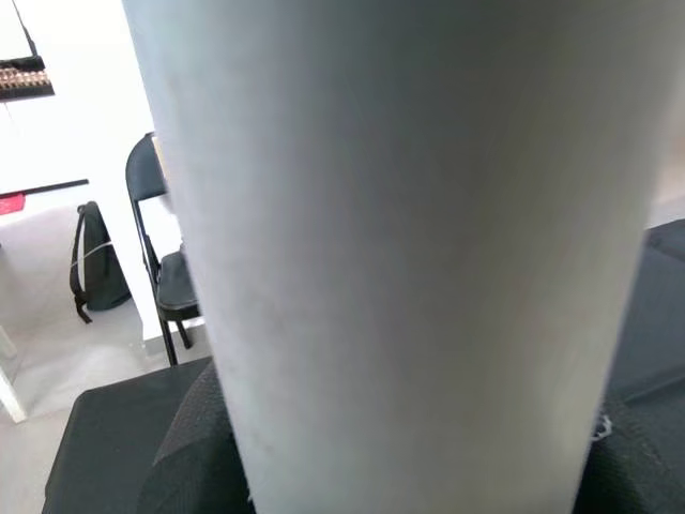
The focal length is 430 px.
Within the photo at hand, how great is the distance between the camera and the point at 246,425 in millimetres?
61

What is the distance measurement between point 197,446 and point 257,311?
0.028 m

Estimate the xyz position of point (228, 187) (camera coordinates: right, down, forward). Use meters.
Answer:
(-0.012, -0.007, 0.046)

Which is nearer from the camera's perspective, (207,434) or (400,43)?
(400,43)

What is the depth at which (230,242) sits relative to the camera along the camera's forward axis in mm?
49

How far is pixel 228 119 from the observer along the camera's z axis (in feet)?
0.139

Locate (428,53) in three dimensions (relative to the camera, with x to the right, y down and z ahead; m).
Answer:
(0.007, -0.017, 0.037)

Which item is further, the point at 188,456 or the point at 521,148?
the point at 188,456

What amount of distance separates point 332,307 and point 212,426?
33 millimetres

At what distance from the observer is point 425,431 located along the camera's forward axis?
5.3 cm

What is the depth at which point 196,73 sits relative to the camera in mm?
42

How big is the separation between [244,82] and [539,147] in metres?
0.028

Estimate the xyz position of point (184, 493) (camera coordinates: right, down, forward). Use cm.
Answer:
(-2.2, 3.3, 6.0)

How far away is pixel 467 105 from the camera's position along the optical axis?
0.126 feet

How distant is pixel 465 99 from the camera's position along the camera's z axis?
0.038 m

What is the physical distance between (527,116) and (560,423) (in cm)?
4.0

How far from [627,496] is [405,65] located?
6.5cm

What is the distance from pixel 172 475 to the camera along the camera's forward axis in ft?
0.200

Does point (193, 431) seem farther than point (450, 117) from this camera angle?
Yes

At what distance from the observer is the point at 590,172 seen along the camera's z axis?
4.2cm
